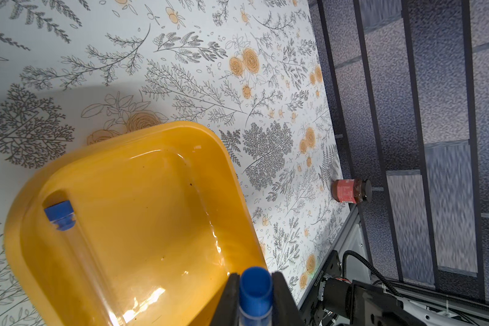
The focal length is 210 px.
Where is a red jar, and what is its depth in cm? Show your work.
Location: (350, 190)
Edge pixels: (351, 179), (351, 203)
Size in the image = 203 − 179 = 24 px
Actual size ≈ 5.6 cm
Distance from the camera = focal length × actual size / size in the image = 210 × 5.6 / 24 = 49.0 cm
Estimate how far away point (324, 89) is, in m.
0.56
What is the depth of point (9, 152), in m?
0.15
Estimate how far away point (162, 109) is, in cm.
23.8
